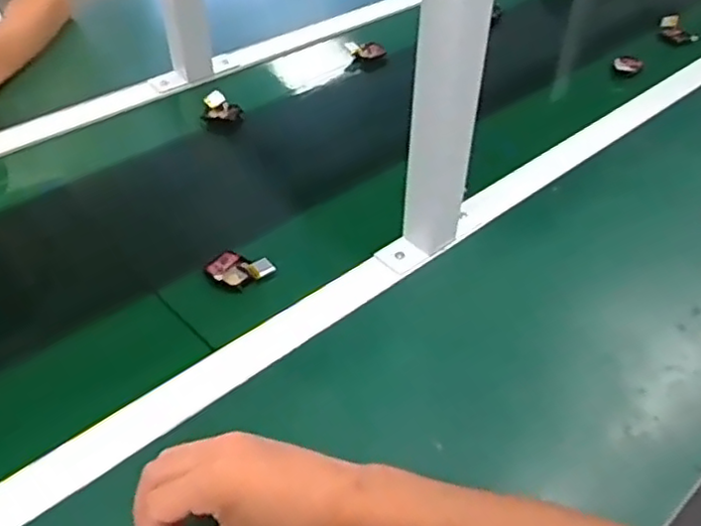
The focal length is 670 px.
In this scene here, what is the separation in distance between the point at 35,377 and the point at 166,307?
0.120 m

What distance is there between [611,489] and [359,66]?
649 millimetres

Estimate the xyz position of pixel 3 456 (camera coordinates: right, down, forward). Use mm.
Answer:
(-282, 157, 558)

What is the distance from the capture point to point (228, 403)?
0.536m

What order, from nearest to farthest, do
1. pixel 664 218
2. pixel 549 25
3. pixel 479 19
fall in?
pixel 479 19 < pixel 664 218 < pixel 549 25

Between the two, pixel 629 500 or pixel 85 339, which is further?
pixel 85 339

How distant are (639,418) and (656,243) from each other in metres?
0.226

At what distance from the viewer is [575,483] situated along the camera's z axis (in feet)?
1.714

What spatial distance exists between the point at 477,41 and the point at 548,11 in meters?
1.320

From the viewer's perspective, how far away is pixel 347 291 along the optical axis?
61.6 centimetres

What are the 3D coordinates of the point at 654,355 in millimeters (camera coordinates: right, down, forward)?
(261, 79, 559)

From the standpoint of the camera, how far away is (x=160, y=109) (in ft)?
2.968

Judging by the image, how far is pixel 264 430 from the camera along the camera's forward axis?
0.542 metres

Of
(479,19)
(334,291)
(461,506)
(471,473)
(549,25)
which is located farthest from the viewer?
(549,25)

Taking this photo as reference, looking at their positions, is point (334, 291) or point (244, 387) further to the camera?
point (334, 291)

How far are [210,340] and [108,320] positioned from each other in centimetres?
9.1

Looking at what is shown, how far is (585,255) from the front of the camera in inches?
25.57

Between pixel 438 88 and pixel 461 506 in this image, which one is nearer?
pixel 461 506

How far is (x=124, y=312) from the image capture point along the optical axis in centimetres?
60.6

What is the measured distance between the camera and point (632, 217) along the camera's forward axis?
0.715m

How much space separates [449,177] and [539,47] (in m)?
1.408

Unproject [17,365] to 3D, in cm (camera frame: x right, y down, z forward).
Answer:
(-28.0, 8.6, 57.7)

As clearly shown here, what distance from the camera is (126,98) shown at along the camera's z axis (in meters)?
0.853
